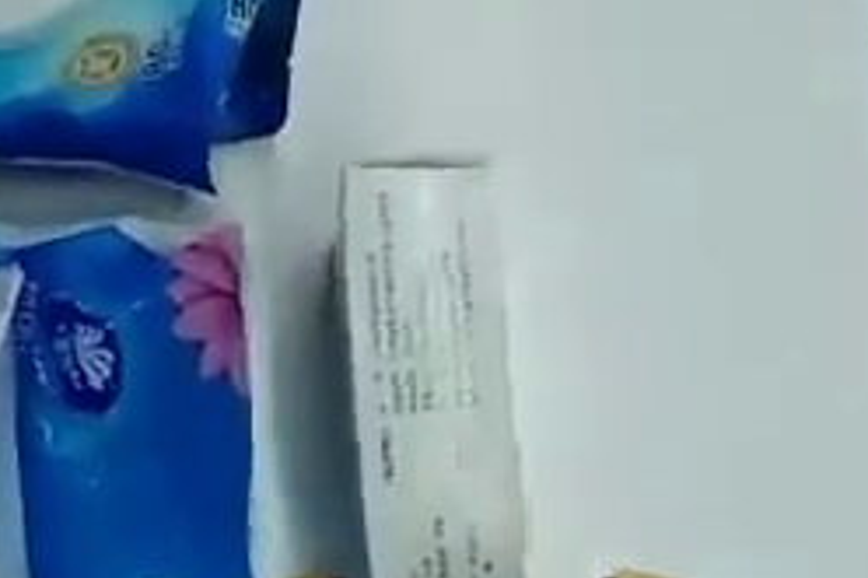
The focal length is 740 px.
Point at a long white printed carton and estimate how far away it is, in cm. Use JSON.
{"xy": [428, 474], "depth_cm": 11.9}
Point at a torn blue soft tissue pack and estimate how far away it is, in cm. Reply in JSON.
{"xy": [33, 485], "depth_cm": 10.3}
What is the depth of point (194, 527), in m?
0.121
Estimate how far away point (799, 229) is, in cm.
22.1
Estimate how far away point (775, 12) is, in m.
0.237
